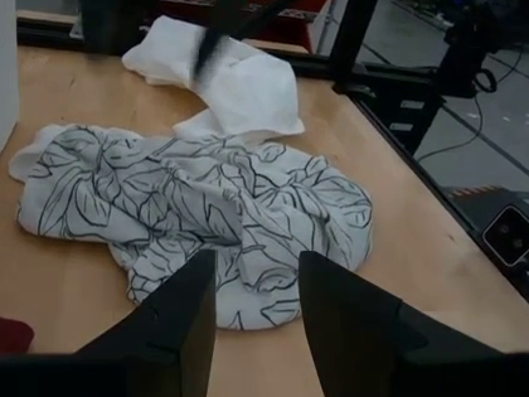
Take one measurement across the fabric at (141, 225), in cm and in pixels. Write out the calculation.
Real span ≈ 27.2 cm
Endpoints: (17, 216), (369, 244)
Apparent span = √((369 - 17)² + (244 - 216)²) = 353 px
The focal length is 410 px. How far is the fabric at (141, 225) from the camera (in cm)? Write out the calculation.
Distance = focal length · real span / apparent span = 410 · 27.2 / 353 = 31.6 cm
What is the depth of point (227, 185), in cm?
31.2
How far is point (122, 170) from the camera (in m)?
0.321
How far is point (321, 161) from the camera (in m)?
0.363
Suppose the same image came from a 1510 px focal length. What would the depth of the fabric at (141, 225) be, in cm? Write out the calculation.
Distance = focal length · real span / apparent span = 1510 · 27.2 / 353 = 116.4 cm
